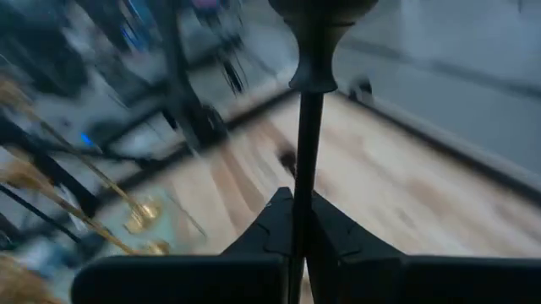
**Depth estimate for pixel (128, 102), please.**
105.9 centimeters

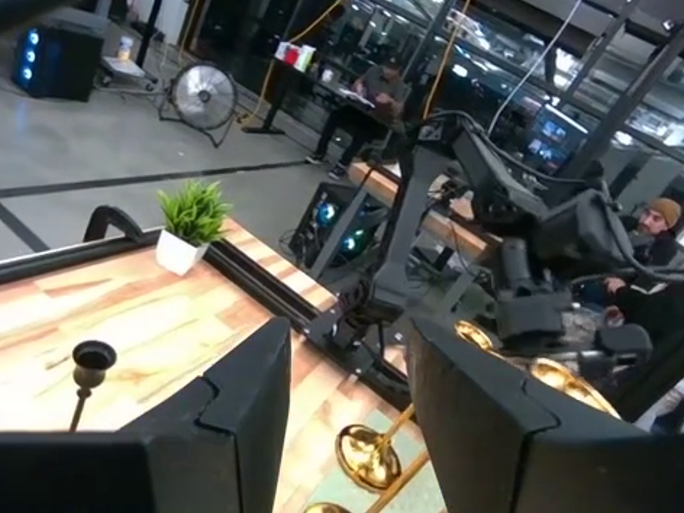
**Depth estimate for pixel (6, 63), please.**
379.0 centimeters

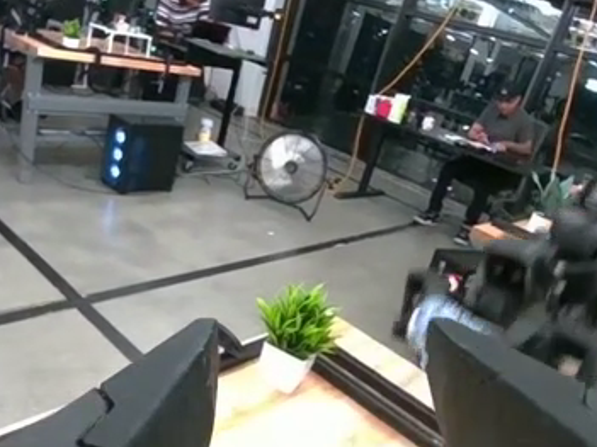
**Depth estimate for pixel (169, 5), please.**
453.7 centimeters

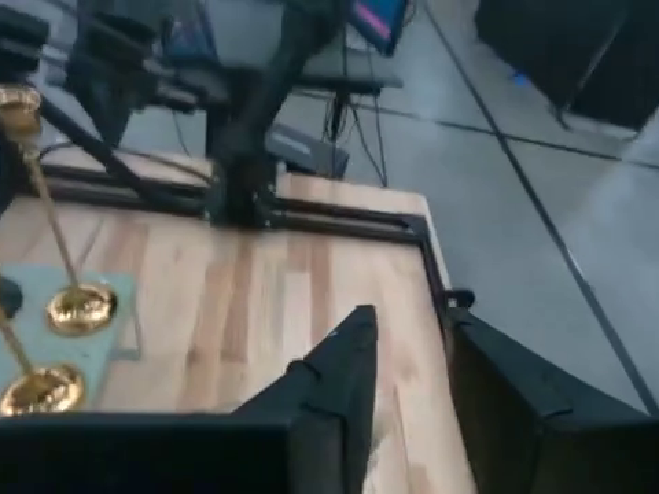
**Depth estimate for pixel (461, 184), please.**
275.2 centimeters

